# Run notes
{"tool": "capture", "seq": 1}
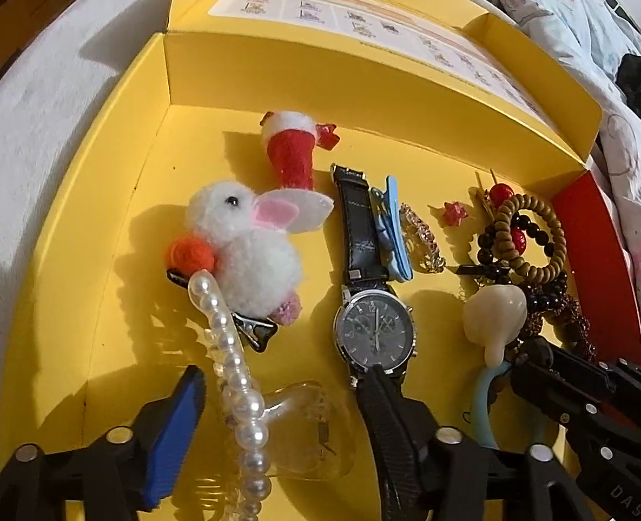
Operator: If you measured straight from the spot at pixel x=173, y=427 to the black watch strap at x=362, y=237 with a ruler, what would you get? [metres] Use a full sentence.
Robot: The Euclidean distance from the spot at pixel x=173, y=427 to the black watch strap at x=362, y=237 measures 0.115 metres.
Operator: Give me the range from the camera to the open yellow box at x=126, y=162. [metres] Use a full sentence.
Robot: The open yellow box at x=126, y=162 has a depth from the camera of 0.131 metres.
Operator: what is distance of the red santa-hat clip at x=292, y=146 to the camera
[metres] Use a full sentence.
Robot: The estimated depth of the red santa-hat clip at x=292, y=146 from the camera is 0.151 metres.
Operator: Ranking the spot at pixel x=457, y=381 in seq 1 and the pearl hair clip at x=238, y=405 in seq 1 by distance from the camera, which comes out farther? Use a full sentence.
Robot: Between the spot at pixel x=457, y=381 in seq 1 and the pearl hair clip at x=238, y=405 in seq 1, the object deeper in the scene is the spot at pixel x=457, y=381 in seq 1.
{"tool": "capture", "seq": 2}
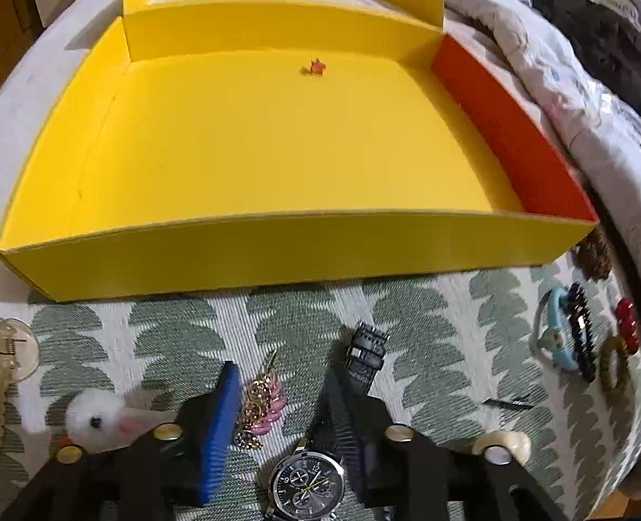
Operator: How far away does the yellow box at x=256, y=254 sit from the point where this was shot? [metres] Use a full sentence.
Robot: The z-distance from the camera to the yellow box at x=256, y=254 is 0.133 metres.
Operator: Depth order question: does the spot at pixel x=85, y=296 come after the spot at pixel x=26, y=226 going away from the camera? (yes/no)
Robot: Yes.
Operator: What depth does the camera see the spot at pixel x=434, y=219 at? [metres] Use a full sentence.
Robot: The estimated depth of the spot at pixel x=434, y=219 from the camera is 0.132 metres.
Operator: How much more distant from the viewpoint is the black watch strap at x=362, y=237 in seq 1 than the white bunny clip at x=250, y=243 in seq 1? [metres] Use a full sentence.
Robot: The depth gap between the white bunny clip at x=250, y=243 in seq 1 and the farther black watch strap at x=362, y=237 in seq 1 is 0.043 metres.
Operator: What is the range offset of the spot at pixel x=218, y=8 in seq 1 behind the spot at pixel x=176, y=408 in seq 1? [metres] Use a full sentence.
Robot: Seen from the camera, the spot at pixel x=218, y=8 in seq 1 lies further off than the spot at pixel x=176, y=408 in seq 1 by about 0.080 metres.
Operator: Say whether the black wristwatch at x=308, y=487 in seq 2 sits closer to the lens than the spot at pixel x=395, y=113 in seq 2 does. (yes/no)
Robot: Yes.
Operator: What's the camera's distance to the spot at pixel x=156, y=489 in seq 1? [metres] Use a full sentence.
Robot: The spot at pixel x=156, y=489 in seq 1 lies at roughly 0.055 metres from the camera.
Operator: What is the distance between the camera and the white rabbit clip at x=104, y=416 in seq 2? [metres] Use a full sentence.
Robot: From where the picture was taken, the white rabbit clip at x=104, y=416 in seq 2 is about 0.100 metres away.
